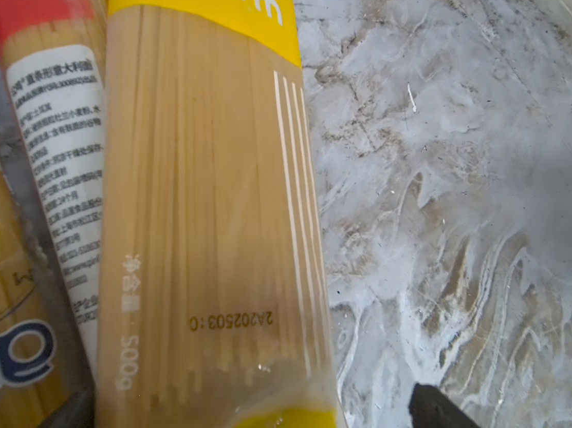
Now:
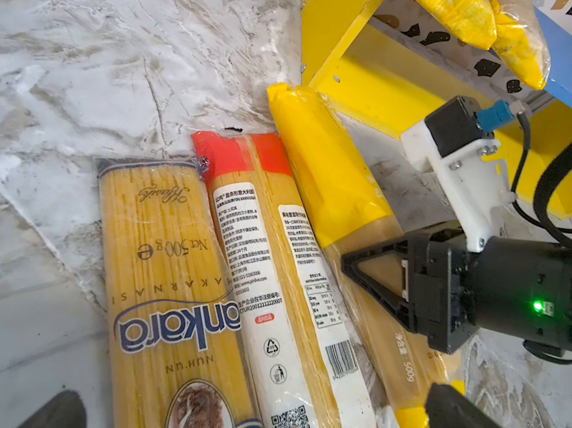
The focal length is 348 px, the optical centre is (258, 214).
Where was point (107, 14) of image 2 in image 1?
out of view
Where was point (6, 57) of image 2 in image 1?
out of view
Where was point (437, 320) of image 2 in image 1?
moved
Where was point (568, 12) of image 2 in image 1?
out of view
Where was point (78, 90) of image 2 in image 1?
out of view
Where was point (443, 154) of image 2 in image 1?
moved
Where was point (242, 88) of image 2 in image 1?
out of view
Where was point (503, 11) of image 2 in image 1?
out of view
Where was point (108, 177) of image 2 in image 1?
out of view
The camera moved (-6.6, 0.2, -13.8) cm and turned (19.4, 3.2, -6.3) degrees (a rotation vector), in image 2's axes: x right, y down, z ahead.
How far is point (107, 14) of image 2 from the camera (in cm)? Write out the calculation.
In image 1: out of view, so can't triangulate
Depth by eye ≈ 32.1 cm
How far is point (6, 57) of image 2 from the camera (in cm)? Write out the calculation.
In image 1: out of view, so can't triangulate
Depth by eye ≈ 25.9 cm
